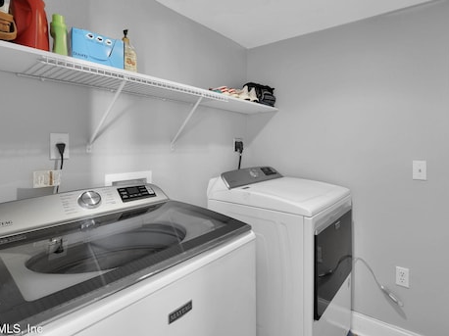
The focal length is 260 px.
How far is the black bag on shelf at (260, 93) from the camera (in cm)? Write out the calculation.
Endpoints: (243, 85), (274, 93)
Real size ≈ 29.8 cm
Apparent size = sqrt((274 - 243)^2 + (93 - 85)^2) = 32 px
Distance = focal length * real size / apparent size = 260 * 29.8 / 32 = 242.1 cm
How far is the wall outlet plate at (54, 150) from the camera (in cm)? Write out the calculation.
Endpoints: (57, 132), (57, 159)
Real size ≈ 13.6 cm
Apparent size = 159 - 132 = 27 px
Distance = focal length * real size / apparent size = 260 * 13.6 / 27 = 131.0 cm
